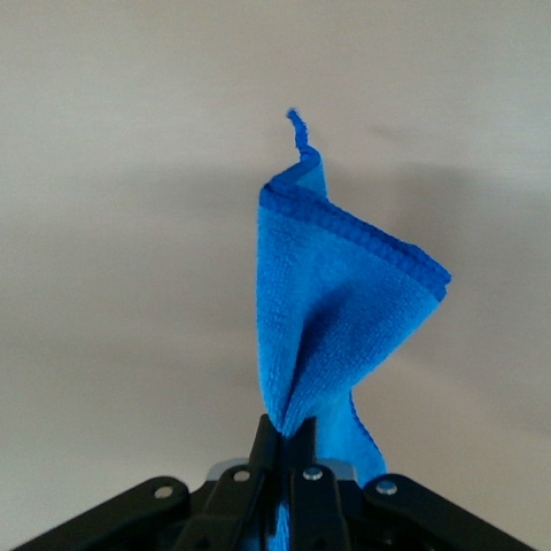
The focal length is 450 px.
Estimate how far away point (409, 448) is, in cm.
35.4
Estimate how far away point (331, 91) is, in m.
0.308
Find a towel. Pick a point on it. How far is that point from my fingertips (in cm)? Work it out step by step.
Where the fingertips would meet: pixel (288, 439), depth ≈ 16.4 cm
Towel: pixel (343, 289), depth ≈ 14.0 cm
Ahead = object depth - fingertip depth = 14.0 - 16.4 = -2.4 cm
Right of the fingertips ≈ 1.9 cm
Down from the fingertips ≈ -5.6 cm
Straight-line distance = √(ahead² + right² + down²) = √((-2.4)² + 1.9² + (-5.6)²) = 6.4 cm
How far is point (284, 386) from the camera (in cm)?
14.0
